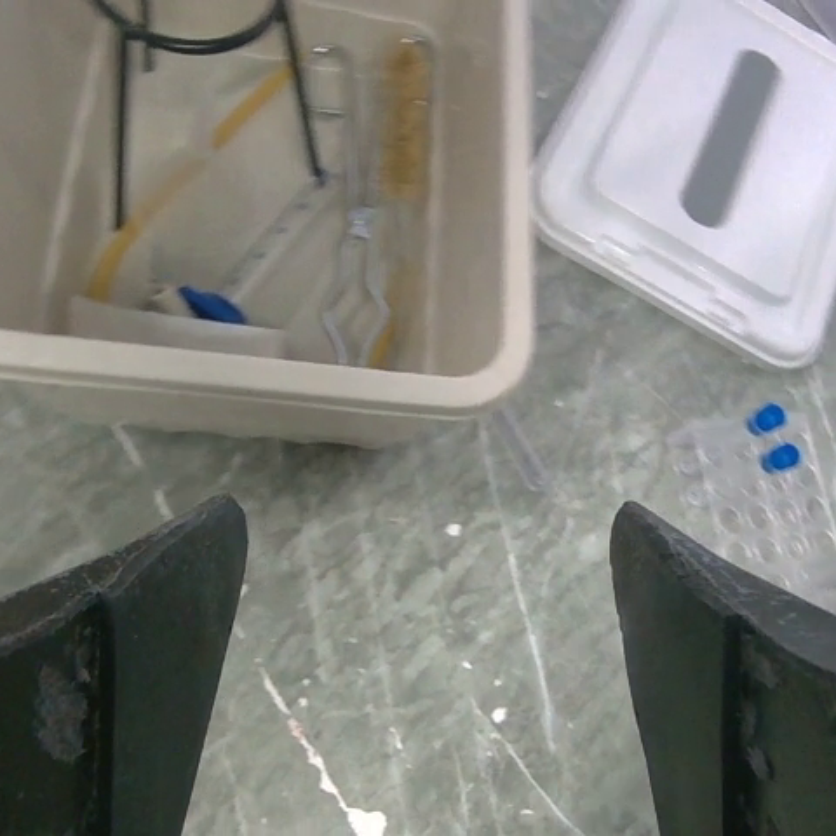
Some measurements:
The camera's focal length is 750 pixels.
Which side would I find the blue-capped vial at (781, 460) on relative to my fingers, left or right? Right.
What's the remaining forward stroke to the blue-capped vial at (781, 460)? 19.2 centimetres.
